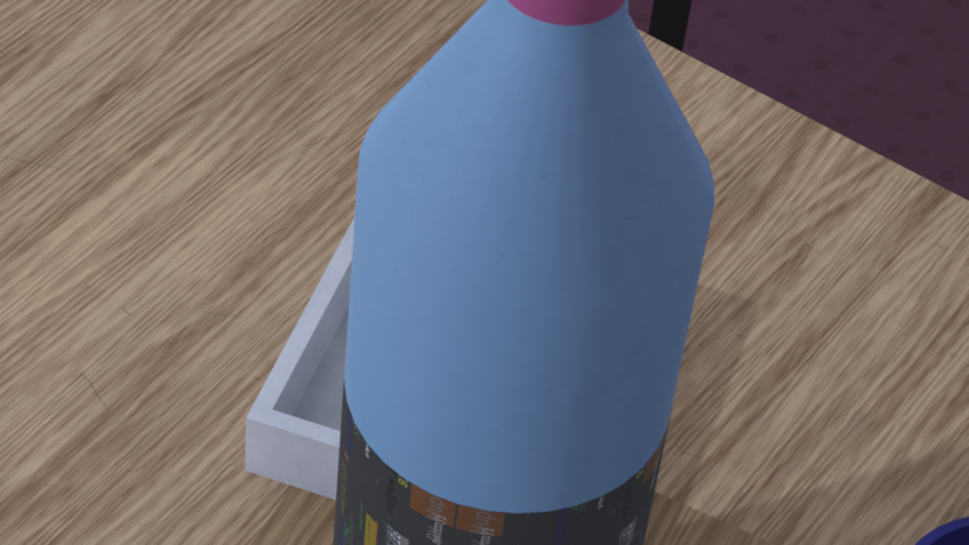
> From where this photo was taken, how far away is the surface at (295, 448)?
Options: 84.0 cm | 153.2 cm
84.0 cm
> How distant is the surface at (780, 434) from the surface at (844, 229)?
Options: 15.2 cm | 10.6 cm | 21.9 cm
10.6 cm
> Compute the norm of the vector from the surface at (292, 381) to the surface at (295, 448).
Options: 2.7 cm | 4.5 cm
2.7 cm
> How much is the distance from the surface at (291, 428) to the surface at (295, 478)?
Options: 1.1 cm | 2.3 cm | 0.6 cm
2.3 cm
